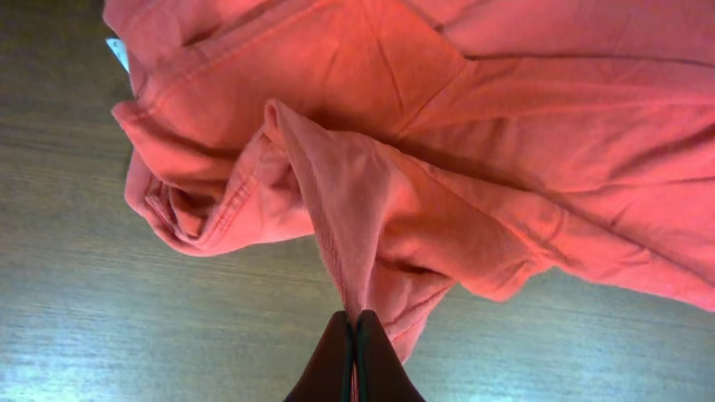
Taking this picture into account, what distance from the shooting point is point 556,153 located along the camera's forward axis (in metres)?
0.266

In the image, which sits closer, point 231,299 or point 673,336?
point 231,299

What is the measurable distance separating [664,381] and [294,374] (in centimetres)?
28.1

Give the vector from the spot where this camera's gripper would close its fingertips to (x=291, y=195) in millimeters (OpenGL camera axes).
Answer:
(-40, 37, -127)

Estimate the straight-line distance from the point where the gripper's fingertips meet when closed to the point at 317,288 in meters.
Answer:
0.167

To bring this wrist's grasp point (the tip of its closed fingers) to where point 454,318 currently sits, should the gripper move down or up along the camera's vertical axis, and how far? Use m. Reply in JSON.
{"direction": "down", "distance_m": 0.052}

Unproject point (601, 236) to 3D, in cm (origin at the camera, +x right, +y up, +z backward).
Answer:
(17.4, -2.4, -25.7)

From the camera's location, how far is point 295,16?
233 mm

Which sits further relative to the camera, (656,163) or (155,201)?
(656,163)

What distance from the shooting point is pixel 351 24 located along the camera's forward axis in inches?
9.58

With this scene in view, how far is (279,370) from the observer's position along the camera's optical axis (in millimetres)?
258

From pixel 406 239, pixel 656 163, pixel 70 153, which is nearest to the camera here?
pixel 406 239

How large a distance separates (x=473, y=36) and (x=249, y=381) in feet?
0.966

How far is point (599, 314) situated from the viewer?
0.272m

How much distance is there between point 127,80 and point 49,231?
0.116 m

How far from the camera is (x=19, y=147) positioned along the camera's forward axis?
0.242 m

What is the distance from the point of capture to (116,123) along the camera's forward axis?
0.807 feet

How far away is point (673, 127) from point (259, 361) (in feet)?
1.155

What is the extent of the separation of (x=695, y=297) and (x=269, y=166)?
316 millimetres

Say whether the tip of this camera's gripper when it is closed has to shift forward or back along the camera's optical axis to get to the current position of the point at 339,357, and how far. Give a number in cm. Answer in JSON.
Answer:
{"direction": "back", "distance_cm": 2.7}

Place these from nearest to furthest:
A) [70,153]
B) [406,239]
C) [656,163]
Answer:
1. [406,239]
2. [70,153]
3. [656,163]

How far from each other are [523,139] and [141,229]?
10.97 inches

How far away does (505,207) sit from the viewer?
9.64 inches

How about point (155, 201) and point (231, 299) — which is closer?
point (155, 201)

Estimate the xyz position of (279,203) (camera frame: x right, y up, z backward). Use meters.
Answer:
(-0.048, -0.001, -0.223)

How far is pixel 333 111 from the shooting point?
24.9cm

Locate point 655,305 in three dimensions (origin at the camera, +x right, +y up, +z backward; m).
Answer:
(0.227, -0.079, -0.274)
